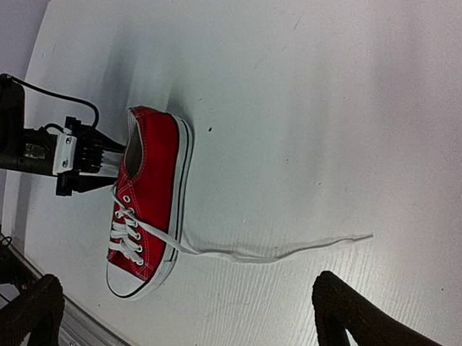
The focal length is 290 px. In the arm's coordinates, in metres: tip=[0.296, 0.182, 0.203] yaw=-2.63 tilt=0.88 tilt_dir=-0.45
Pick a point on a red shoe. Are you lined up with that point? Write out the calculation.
Red shoe: pixel (148, 191)
Where the gripper would land if lowered straight down: (310, 235)
Offset right in the image ≈ -0.164 m
Offset up in the image ≈ 0.051 m
Image right, in the arm's axes = (cos(yaw), sin(yaw)) = (cos(-2.63), sin(-2.63)) = (-0.872, -0.490)
Image up, in the arm's axes = (-sin(yaw), cos(yaw)) = (0.490, -0.872)
Move = offset right × image right + offset up × image up = -0.164 × (-0.872, -0.490) + 0.051 × (0.490, -0.872) = (0.168, 0.036) m
New position = tip + move = (0.296, 0.182) + (0.168, 0.036) = (0.464, 0.218) m
Length of the move = √(0.168² + 0.036²) = 0.172 m
Lined up (within 0.02 m)? 0.172 ≥ 0.02, so no
